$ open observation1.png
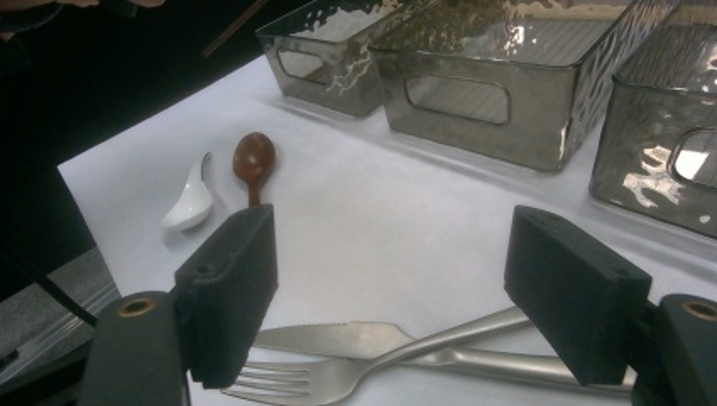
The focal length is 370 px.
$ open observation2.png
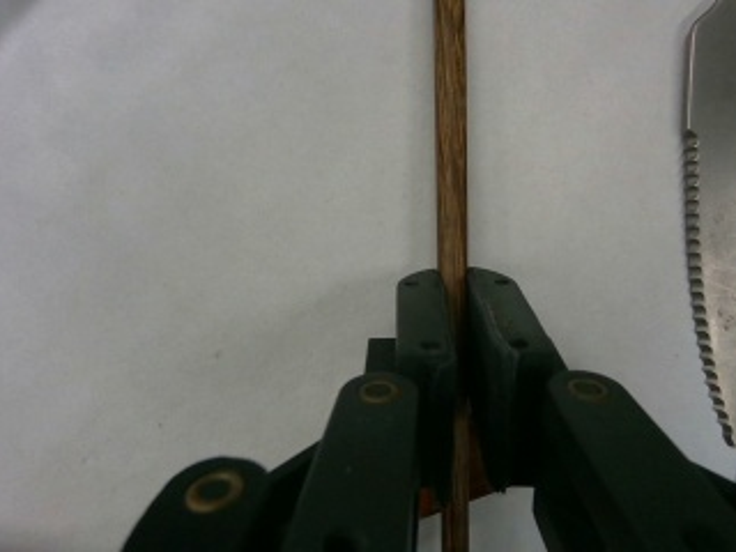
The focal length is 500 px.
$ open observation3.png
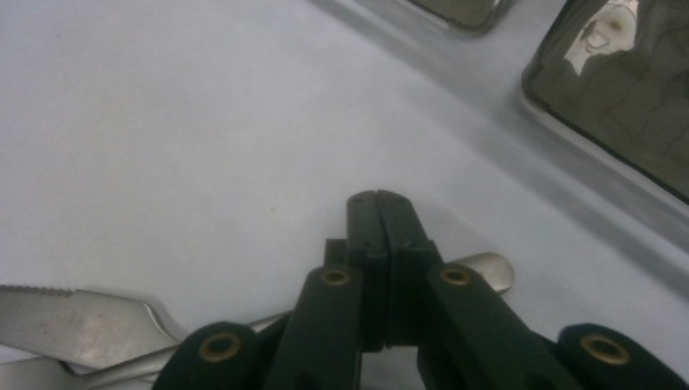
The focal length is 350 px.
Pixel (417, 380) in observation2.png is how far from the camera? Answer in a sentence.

It's roughly 7.1 cm from the lens.

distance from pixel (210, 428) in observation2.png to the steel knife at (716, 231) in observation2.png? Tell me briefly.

About 12.1 cm.

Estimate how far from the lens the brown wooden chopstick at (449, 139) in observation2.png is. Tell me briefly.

Roughly 10.9 cm from the viewpoint.

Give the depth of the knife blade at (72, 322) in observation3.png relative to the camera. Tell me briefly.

Close to 10.8 cm.

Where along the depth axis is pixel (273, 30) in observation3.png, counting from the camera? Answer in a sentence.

The depth is 14.7 cm.

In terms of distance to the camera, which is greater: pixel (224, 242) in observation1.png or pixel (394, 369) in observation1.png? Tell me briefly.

Pixel (394, 369) in observation1.png, by depth.

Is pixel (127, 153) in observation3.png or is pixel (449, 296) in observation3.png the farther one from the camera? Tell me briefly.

Pixel (127, 153) in observation3.png, by depth.

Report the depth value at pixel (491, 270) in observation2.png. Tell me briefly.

10.5 cm.

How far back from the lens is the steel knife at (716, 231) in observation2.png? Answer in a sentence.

I'd say 10.7 cm.

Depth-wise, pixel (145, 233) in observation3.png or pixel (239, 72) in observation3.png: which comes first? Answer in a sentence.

That would be pixel (145, 233) in observation3.png.

